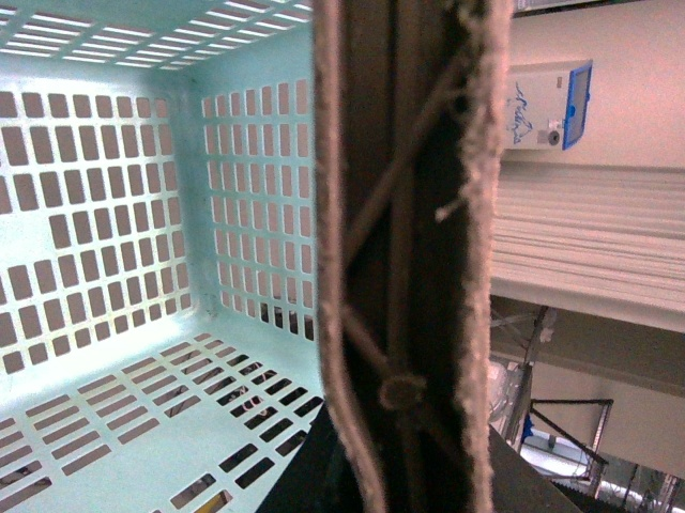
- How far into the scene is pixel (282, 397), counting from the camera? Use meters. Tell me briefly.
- Pixel (282, 397) is at a depth of 0.292 meters.
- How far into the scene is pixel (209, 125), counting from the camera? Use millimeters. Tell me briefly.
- Looking through the camera, pixel (209, 125) is about 307 millimeters away.
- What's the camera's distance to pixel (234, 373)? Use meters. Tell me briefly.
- The distance between the lens and pixel (234, 373) is 0.313 meters.
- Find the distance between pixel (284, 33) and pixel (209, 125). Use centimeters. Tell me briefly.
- Measured in 3D, the distance from pixel (284, 33) to pixel (209, 125) is 9.6 centimeters.
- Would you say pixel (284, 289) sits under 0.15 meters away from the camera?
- Nope.
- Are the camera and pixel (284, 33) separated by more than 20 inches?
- Nope.
